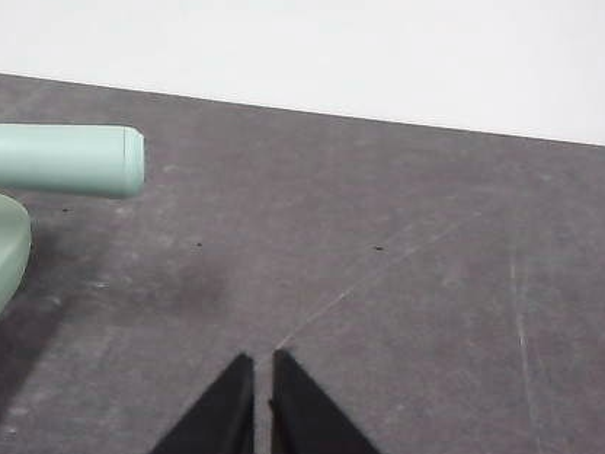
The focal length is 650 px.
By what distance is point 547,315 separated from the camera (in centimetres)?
42.6

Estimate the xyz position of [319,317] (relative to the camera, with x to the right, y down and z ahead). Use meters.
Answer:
(0.010, 0.054, 0.387)

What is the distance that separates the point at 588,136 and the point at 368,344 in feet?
1.601

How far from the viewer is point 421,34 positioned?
2.267 ft

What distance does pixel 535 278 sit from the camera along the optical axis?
0.466 metres

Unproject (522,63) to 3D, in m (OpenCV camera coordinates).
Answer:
(0.230, -0.172, 0.704)

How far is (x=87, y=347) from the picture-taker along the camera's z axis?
1.099ft

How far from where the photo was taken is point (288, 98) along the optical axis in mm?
723

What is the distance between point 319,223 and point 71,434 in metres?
0.256

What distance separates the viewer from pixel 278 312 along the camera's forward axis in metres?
0.387

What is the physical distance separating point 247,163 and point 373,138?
160mm

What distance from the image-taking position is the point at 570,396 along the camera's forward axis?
0.358m

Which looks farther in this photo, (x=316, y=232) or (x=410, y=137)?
(x=410, y=137)

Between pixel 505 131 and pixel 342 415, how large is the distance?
0.690 meters

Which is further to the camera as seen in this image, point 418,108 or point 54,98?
point 418,108

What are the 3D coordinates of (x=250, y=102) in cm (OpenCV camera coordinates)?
(-5.8, -13.9, 72.6)

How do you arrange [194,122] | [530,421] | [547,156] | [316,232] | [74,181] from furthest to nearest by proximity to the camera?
[547,156] > [194,122] > [316,232] > [530,421] > [74,181]

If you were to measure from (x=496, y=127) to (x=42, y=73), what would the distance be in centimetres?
50.5

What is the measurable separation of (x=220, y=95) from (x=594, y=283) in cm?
42.7

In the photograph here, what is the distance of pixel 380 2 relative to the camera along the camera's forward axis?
67.6 centimetres

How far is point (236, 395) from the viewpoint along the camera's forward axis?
0.102 metres

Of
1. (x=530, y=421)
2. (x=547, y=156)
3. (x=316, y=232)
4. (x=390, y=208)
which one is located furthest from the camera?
(x=547, y=156)

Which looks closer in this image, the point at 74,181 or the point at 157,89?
the point at 74,181
